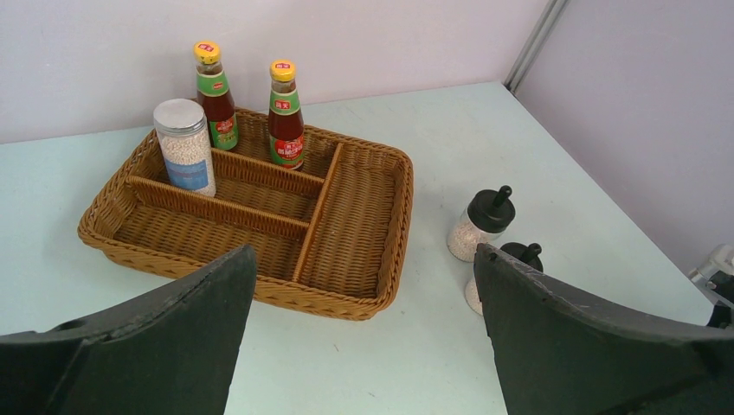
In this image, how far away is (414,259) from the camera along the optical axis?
0.574 meters

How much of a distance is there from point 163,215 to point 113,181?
7.5cm

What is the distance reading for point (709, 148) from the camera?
64.2 cm

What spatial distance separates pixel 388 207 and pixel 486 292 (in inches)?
19.06

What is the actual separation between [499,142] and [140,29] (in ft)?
2.202

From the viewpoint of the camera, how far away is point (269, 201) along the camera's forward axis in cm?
57.8

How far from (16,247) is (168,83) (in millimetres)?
313

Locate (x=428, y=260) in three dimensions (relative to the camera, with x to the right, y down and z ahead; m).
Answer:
(0.091, 0.080, 0.577)

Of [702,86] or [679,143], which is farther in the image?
[679,143]

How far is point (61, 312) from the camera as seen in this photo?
1.434 feet

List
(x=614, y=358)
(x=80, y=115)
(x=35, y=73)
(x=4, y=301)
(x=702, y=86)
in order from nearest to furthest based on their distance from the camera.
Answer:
1. (x=614, y=358)
2. (x=4, y=301)
3. (x=35, y=73)
4. (x=80, y=115)
5. (x=702, y=86)

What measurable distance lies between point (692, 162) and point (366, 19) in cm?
64.3

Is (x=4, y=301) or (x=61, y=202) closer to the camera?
(x=4, y=301)

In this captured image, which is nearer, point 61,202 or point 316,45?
point 61,202

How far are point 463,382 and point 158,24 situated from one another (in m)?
0.652

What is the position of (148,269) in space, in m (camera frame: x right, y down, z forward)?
(-0.279, 0.077, 0.467)

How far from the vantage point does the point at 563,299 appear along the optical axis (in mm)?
89

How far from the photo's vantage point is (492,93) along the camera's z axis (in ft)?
2.959

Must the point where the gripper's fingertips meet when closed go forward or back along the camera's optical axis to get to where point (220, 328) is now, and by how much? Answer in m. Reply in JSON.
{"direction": "back", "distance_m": 0.037}

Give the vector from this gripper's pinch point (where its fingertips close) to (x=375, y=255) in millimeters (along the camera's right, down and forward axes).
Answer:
(11, 51, 404)

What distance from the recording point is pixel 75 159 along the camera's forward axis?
1.862 ft

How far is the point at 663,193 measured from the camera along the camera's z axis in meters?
0.721

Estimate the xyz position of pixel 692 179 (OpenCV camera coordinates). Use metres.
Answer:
(0.591, -0.054, 0.674)

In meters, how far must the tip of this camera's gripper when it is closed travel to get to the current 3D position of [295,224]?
0.368

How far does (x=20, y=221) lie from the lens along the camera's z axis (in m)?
0.494

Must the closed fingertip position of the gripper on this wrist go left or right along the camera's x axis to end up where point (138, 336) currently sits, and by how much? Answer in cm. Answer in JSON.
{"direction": "left", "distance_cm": 4.4}

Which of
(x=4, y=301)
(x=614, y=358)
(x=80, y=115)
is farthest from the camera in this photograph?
(x=80, y=115)
